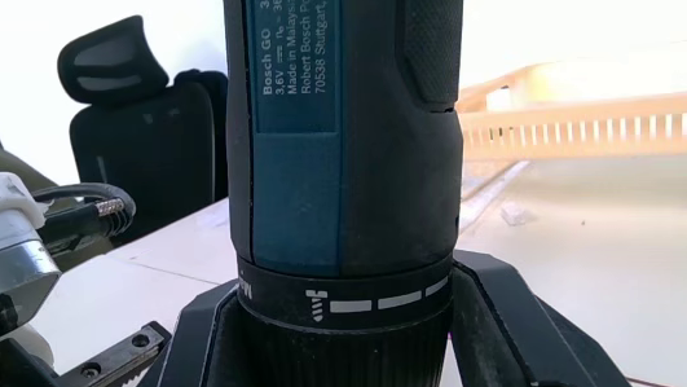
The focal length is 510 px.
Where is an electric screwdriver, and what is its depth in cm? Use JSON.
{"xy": [344, 35], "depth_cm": 6.3}
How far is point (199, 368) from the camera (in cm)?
6.8
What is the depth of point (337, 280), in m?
0.072
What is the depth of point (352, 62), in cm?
6.4
